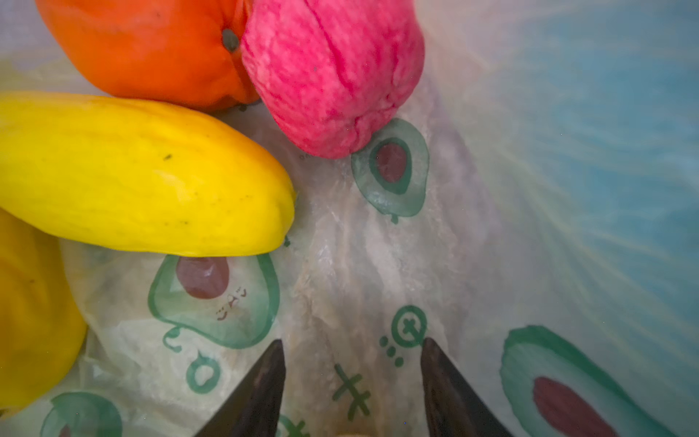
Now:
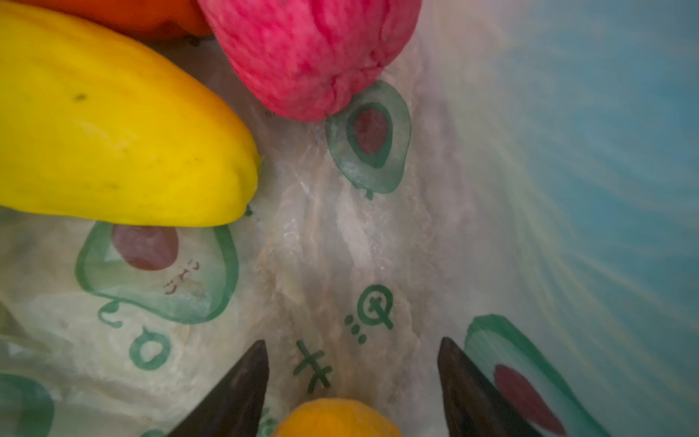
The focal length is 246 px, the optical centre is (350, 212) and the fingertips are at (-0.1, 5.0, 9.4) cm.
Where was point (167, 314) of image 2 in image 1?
[218, 339]
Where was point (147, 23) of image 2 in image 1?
[211, 99]
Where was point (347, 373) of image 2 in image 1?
[385, 398]
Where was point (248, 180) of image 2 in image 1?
[286, 211]
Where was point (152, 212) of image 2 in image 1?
[212, 243]
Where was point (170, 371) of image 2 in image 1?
[219, 396]
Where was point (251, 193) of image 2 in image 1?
[289, 223]
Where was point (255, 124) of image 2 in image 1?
[291, 166]
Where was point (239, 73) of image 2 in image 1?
[280, 125]
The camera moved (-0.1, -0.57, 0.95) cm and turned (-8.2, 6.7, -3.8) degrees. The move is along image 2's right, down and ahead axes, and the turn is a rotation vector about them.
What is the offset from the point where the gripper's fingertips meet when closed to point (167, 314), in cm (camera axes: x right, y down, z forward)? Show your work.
Same point in image 1: (218, 339)
Lens distortion: small, but non-square pixels can throw off triangulation
Depth ≈ 10.3 cm
Right of the camera ≈ -7.7 cm
Down from the camera ≈ 4.0 cm
From the fingertips = (right, down, depth) - fingertips = (-7.7, 4.0, 10.3) - (-0.1, 5.0, 9.4) = (-7.6, -1.0, 0.9) cm
If I closed now, would that point be between the fingertips? no
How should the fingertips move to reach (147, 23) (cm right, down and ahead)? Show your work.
Same point in image 1: (211, 99)
Lens distortion: small
With the camera's turn undone = (211, 99) rotated by (8.2, -6.7, 3.8) degrees = (166, 29)
Disparity in x = 166 - 147 = 19 px
Pixels from centre = 166 - 350 = -184 px
Depth = (focal length · move right - pixels from centre · move ahead) / disparity = (246 · (-0.1) - (-184) · 0.95) / 19 = (-24.6 - (-174.8)) / 19 = 150.2 / 19 = 7.9 cm
Right of the camera ≈ -6.6 cm
Down from the camera ≈ -5.7 cm
From the fingertips = (right, down, depth) - fingertips = (-6.6, -5.7, 7.9) - (-0.1, 5.0, 9.4) = (-6.5, -10.7, -1.5) cm
If I closed now, would that point be between the fingertips? no
